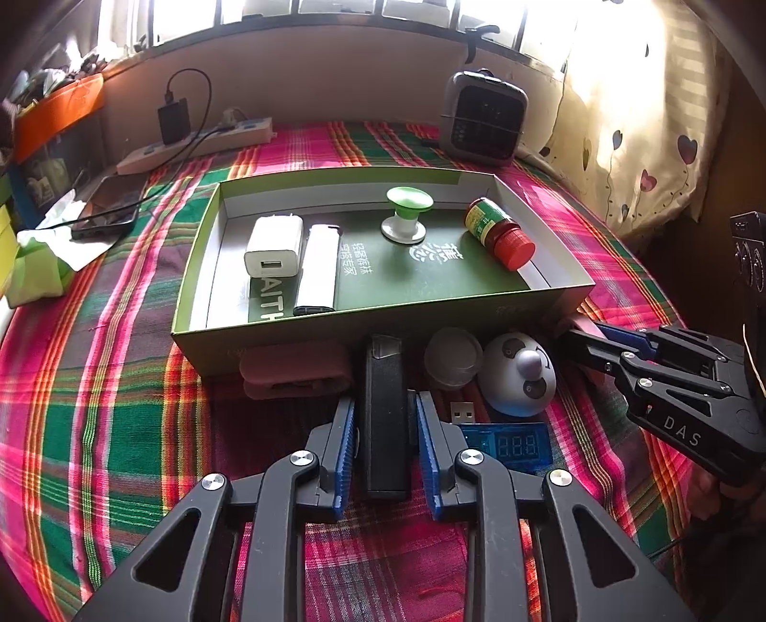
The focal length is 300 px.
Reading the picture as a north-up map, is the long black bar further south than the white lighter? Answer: yes
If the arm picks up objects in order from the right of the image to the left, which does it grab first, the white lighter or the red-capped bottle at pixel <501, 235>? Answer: the red-capped bottle
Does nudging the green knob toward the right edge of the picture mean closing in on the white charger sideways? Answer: no
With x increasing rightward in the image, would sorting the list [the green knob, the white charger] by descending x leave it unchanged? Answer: yes
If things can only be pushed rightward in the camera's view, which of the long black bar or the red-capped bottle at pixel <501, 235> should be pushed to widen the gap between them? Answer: the red-capped bottle
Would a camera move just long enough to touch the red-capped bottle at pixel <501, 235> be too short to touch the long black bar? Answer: no
